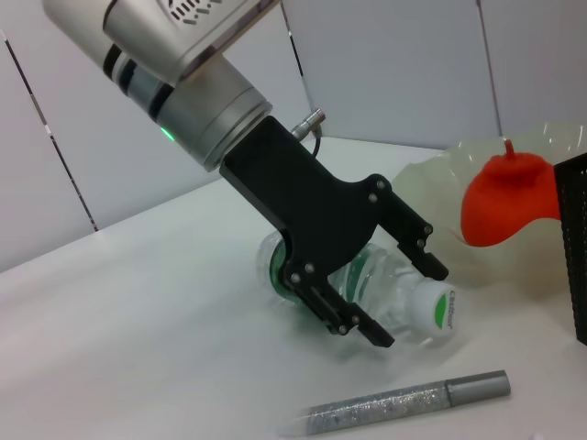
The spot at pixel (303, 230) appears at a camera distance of 0.315 meters.
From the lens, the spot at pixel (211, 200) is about 0.812 meters away.
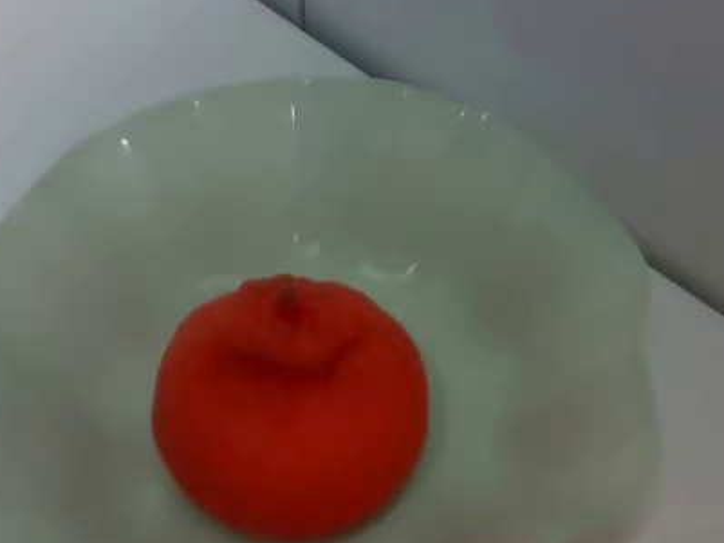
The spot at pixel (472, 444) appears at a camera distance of 0.357 meters.
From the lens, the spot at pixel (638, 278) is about 0.339 meters away.
